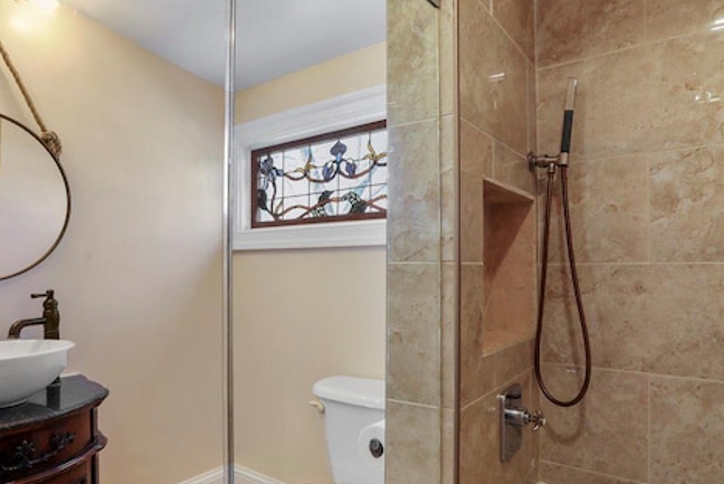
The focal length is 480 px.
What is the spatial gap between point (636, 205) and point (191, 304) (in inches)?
59.7

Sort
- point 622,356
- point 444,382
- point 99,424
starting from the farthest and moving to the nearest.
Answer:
point 622,356
point 99,424
point 444,382

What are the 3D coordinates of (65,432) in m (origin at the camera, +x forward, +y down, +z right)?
(1.27, 0.52, -0.82)

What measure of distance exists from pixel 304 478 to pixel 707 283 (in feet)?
4.51

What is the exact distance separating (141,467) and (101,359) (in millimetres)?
360

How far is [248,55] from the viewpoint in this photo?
134 centimetres

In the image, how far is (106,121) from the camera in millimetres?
1478

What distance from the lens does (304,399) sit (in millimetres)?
1314

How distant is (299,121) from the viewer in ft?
4.38

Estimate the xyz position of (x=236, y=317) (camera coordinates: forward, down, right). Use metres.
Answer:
(1.27, 0.20, -0.34)

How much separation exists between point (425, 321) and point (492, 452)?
475 mm

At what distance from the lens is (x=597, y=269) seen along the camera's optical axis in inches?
66.8

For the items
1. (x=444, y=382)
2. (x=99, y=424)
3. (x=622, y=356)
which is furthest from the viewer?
(x=622, y=356)

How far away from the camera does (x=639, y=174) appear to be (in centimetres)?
165

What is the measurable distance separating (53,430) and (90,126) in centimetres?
88

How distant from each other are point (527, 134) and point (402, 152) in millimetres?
714

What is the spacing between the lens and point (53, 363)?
1.27 metres

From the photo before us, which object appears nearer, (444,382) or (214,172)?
(444,382)

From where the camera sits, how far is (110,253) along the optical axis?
1.44 m

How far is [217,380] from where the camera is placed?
1449mm

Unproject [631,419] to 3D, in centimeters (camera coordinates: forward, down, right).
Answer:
(161, 60, 91)

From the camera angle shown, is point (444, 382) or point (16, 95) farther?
point (16, 95)

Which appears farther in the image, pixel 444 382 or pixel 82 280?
pixel 82 280
